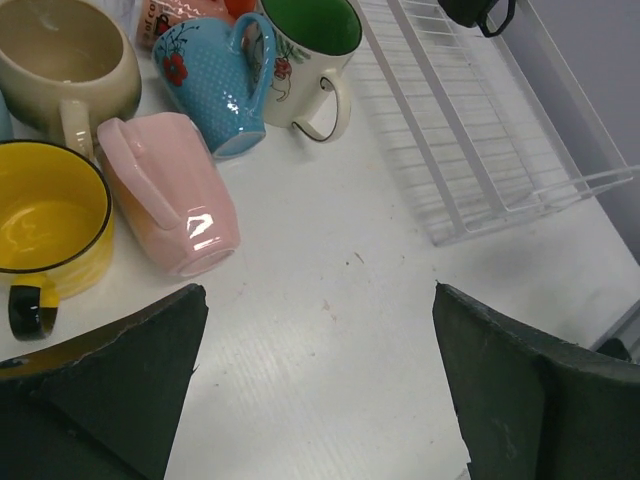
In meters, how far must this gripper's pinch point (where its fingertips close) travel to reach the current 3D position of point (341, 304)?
0.243

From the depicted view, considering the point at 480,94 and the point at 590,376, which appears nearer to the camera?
the point at 590,376

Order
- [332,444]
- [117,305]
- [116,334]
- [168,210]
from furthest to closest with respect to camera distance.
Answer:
[332,444] > [117,305] > [168,210] > [116,334]

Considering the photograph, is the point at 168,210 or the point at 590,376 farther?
the point at 168,210

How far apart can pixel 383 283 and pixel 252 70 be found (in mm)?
246

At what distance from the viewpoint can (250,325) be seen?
0.345m

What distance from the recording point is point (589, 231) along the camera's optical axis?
607 mm

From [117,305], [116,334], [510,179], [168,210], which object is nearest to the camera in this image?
[116,334]

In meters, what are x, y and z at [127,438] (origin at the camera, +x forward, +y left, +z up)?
(0.090, 0.045, -0.045)

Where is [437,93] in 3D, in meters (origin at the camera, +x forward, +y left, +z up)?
(0.409, -0.123, 0.158)

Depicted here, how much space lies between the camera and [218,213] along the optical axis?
0.965 ft

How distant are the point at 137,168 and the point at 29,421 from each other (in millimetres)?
212

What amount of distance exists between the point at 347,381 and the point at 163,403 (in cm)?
27.4

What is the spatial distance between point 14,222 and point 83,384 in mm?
287

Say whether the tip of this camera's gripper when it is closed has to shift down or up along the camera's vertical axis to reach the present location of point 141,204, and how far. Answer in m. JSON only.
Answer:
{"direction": "up", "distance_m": 0.044}

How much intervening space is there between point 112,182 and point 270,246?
149 mm

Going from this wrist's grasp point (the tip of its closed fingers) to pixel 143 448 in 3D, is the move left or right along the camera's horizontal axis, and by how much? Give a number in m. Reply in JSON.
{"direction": "left", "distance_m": 0.045}

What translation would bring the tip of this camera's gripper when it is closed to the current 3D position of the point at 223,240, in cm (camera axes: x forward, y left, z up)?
(14.6, 7.3, 2.1)

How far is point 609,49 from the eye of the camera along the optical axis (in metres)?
0.608

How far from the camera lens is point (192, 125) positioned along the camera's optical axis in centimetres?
31.1

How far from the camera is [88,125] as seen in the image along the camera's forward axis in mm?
274

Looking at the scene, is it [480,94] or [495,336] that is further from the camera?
[480,94]

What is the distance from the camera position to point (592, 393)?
0.061m

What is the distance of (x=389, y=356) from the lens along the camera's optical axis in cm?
38.9

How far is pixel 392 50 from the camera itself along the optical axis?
0.567 metres

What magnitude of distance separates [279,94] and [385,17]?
31.2 cm

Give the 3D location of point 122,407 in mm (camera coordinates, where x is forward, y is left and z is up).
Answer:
(87, 45, -37)
